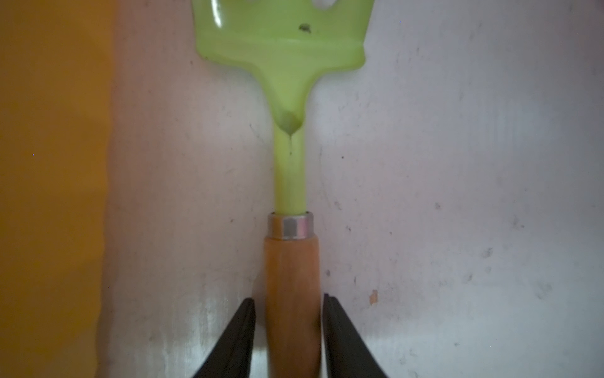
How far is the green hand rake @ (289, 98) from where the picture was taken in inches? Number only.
3.3
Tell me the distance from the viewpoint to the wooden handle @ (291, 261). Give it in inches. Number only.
3.1
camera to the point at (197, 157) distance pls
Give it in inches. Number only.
3.7
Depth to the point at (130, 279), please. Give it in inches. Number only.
3.7
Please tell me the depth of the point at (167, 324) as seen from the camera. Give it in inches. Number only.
3.8
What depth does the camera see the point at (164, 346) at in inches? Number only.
3.8
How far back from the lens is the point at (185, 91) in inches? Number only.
3.6
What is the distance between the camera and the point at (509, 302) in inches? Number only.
4.4
